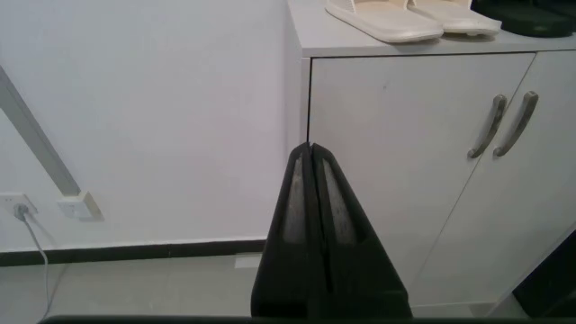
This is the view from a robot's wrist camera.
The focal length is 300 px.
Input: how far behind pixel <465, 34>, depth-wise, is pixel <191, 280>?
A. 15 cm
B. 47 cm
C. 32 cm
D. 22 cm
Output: B
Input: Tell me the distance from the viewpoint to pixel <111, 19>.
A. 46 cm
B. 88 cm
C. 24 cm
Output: A
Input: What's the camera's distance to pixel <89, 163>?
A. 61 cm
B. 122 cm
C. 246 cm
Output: A
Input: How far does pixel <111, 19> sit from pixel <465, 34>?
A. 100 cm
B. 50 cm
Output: B
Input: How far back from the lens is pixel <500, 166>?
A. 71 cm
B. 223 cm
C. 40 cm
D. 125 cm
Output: C
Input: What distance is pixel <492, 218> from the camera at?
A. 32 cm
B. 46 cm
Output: B
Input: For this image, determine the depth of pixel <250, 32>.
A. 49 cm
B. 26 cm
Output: A
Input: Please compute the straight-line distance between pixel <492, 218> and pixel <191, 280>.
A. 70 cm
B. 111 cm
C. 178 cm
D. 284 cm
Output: A
